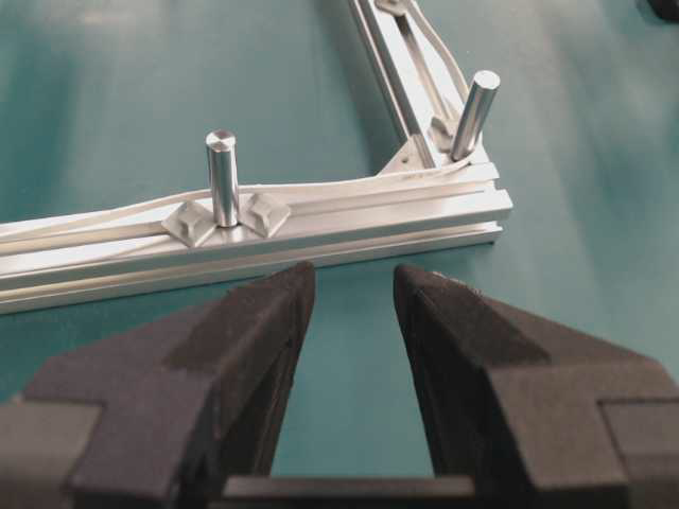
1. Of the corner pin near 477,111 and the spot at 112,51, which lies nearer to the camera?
The corner pin near 477,111
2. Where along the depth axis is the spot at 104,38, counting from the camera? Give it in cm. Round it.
42 cm
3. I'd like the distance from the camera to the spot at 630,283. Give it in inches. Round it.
14 in
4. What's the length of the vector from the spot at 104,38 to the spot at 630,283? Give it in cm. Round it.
34 cm
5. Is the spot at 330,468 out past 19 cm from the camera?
Yes
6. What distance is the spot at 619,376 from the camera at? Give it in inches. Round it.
3 in
